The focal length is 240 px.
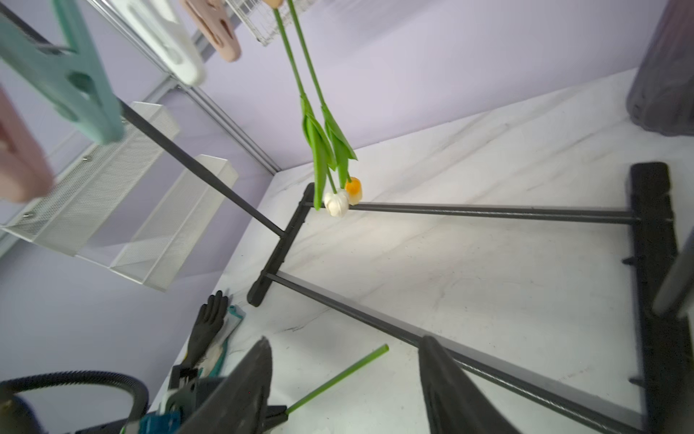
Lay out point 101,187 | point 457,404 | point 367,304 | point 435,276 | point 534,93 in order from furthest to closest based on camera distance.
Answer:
point 101,187
point 534,93
point 367,304
point 435,276
point 457,404

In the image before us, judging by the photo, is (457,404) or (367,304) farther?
(367,304)

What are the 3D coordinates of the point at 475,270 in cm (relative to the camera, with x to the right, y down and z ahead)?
(17.7, 7.3, 32.6)

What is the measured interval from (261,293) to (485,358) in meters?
0.437

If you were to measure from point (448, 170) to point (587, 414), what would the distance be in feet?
1.082

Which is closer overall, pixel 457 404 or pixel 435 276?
pixel 457 404

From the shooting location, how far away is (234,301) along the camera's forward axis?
1.992 ft

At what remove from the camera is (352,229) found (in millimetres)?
503

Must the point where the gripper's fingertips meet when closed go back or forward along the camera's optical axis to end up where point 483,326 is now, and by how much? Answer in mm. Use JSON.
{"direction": "forward", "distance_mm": 192}

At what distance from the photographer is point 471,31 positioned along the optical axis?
0.398 m

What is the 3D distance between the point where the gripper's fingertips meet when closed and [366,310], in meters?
0.309

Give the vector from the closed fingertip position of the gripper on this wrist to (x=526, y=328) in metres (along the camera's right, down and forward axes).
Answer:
(0.199, 0.068, 0.169)

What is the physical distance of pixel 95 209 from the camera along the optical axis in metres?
0.493

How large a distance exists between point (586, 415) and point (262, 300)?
516 mm

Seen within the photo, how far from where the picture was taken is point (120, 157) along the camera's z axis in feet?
1.726

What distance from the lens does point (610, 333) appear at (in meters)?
0.228

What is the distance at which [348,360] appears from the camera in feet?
1.180

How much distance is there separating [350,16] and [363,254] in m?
0.405

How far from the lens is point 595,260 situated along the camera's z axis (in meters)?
0.261

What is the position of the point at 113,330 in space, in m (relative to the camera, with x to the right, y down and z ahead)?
(-0.542, 0.261, 0.575)

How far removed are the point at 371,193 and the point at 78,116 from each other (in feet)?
1.537

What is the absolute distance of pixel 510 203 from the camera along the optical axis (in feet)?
1.134

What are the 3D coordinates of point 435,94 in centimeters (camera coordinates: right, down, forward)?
(19.1, -22.4, 50.0)

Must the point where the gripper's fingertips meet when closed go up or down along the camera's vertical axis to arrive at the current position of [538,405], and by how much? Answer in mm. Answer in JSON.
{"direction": "down", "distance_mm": 121}

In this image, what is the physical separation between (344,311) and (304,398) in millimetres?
130

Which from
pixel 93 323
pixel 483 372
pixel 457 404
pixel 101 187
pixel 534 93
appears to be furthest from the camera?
pixel 93 323

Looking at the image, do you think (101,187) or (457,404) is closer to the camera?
(457,404)
